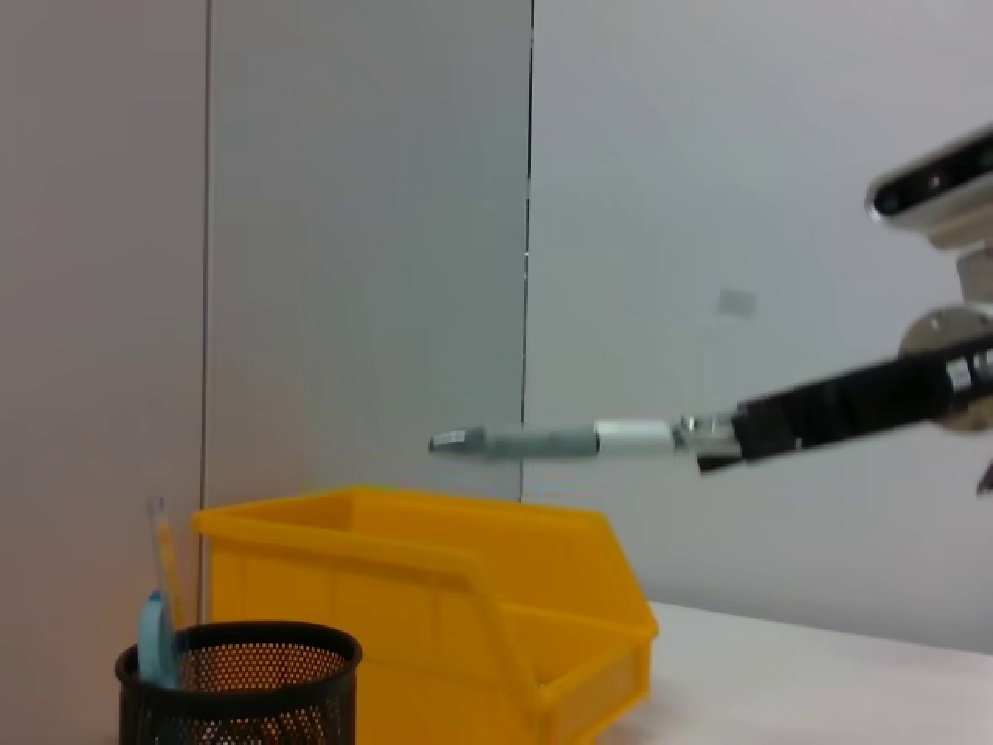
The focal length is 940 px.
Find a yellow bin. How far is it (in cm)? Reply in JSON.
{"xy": [501, 620], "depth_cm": 41.7}
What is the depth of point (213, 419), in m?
0.547
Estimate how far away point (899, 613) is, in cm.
75.3
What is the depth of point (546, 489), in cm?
88.7
